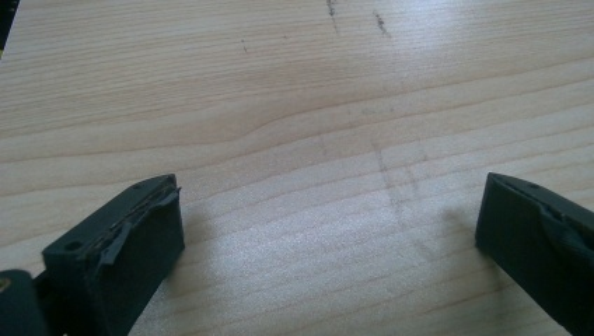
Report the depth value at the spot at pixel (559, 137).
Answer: Roughly 120mm from the viewpoint.
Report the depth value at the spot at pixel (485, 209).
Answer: Roughly 85mm from the viewpoint.
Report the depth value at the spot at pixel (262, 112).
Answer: Roughly 122mm from the viewpoint.
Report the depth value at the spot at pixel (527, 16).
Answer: Roughly 149mm from the viewpoint.
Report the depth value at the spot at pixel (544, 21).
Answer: Roughly 147mm from the viewpoint.
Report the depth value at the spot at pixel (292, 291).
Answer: Roughly 95mm from the viewpoint.
